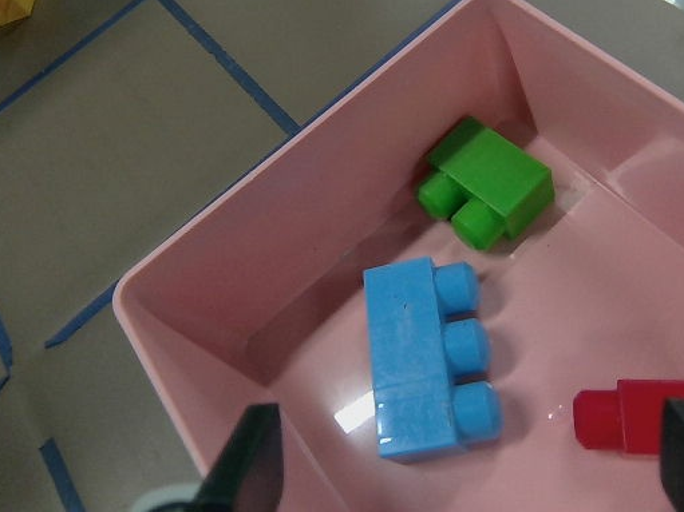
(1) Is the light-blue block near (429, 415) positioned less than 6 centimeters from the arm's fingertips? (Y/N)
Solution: N
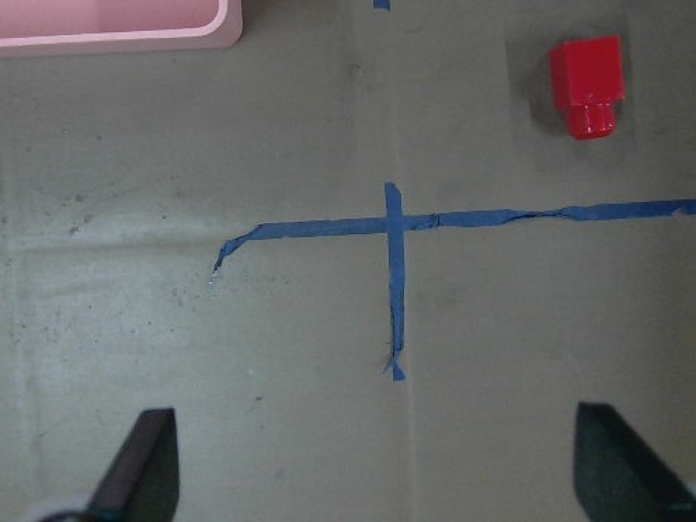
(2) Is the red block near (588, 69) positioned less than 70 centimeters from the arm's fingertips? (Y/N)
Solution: Y
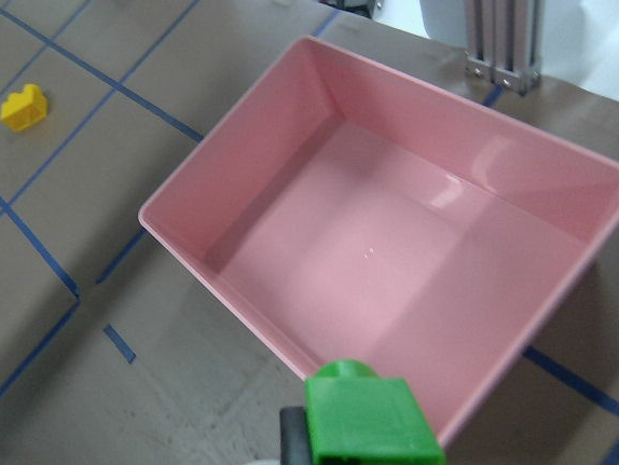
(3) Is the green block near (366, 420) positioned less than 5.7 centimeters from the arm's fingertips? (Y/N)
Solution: Y
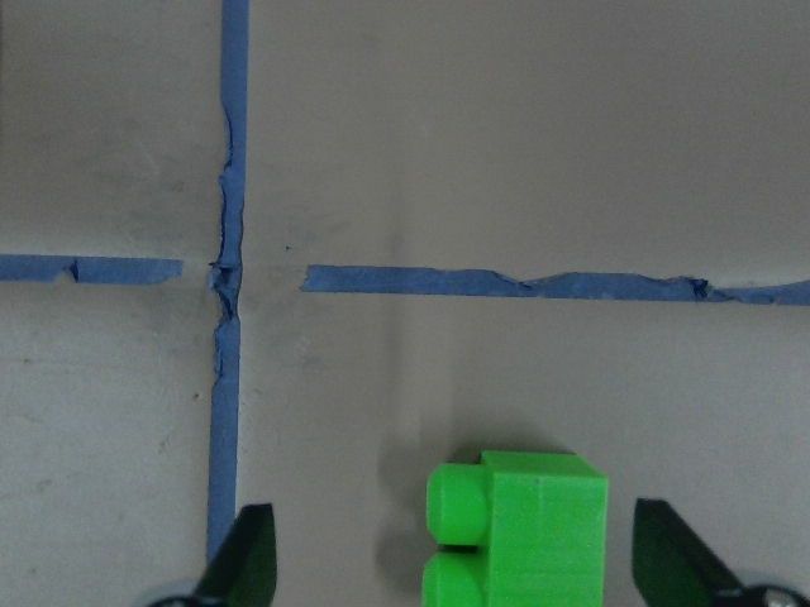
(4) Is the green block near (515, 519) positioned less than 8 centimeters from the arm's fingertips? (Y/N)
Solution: Y
